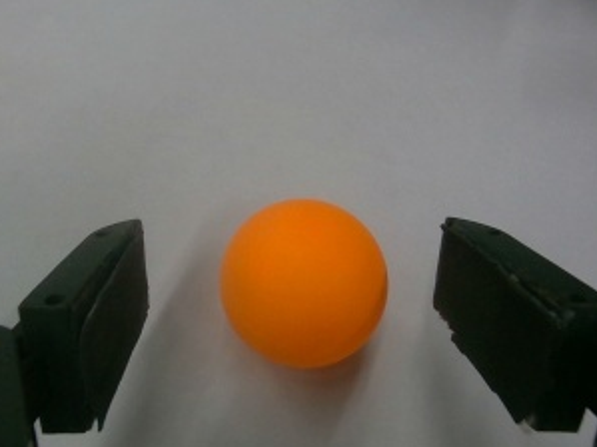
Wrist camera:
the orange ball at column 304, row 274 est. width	1.5 in
